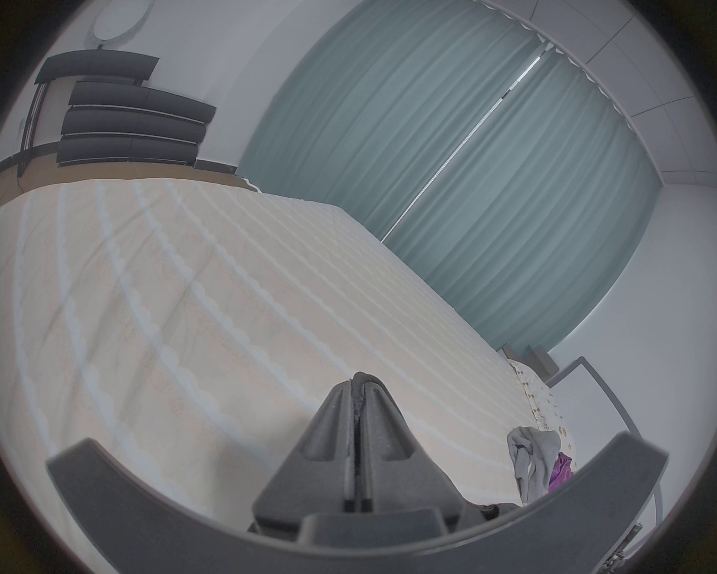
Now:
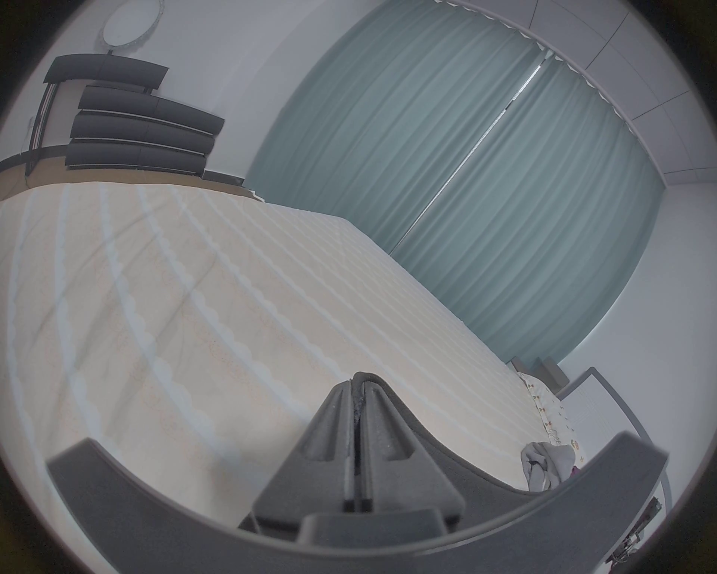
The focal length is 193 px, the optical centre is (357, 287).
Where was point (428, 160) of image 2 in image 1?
[422, 148]
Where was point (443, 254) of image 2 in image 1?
[436, 242]
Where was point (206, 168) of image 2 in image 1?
[198, 157]
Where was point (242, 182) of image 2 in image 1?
[235, 170]
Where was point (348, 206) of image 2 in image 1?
[342, 193]
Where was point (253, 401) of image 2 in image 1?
[252, 381]
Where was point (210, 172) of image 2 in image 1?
[202, 161]
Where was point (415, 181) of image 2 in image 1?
[409, 169]
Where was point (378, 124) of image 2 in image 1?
[372, 111]
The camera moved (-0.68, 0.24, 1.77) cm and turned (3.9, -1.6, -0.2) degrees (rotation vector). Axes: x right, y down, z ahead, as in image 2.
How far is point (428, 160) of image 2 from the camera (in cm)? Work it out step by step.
In image 1: (422, 148)
Lens distortion: too large to triangulate
Depth ≈ 111.7 cm
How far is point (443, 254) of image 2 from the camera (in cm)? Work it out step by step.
In image 1: (436, 242)
Lens distortion: small
With the camera's turn undone = (436, 242) rotated by (-3.9, 1.6, 0.2) degrees = (441, 255)
Shift in x = 441 − 443 = -2 px, too small to triangulate
Depth ≈ 124.5 cm
